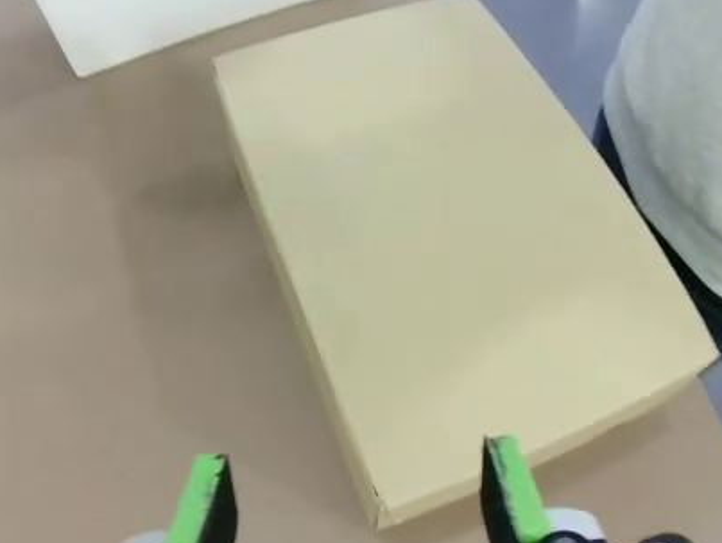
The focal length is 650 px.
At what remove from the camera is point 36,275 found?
501 millimetres

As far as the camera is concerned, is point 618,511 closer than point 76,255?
Yes

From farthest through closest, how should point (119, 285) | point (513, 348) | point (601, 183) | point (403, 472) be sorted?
point (119, 285) → point (601, 183) → point (513, 348) → point (403, 472)

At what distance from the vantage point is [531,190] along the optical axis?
391 mm

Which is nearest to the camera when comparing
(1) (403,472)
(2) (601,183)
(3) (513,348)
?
(1) (403,472)

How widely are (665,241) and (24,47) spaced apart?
29.74 inches

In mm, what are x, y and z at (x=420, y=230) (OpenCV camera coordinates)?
(35, -24, 378)

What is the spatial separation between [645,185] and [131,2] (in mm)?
549

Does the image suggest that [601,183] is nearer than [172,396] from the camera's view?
Yes

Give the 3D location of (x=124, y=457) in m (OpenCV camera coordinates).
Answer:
(-0.168, 0.135, 0.431)

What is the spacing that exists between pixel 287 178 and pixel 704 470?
1.209 feet

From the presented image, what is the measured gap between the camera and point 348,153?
0.405 meters

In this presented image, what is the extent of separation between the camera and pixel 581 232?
1.238ft

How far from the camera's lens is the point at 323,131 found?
41.4cm

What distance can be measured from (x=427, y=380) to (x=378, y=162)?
0.471 feet

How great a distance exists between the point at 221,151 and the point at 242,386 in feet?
0.718

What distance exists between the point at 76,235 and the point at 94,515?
23.9 cm

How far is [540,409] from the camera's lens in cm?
32.7

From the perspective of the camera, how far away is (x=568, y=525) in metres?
0.103

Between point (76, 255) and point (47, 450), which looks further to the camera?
point (76, 255)

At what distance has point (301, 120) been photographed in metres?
0.418

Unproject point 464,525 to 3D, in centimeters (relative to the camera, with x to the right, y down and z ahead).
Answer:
(7.2, 17.0, 41.2)

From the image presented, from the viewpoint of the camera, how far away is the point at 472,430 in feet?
1.059
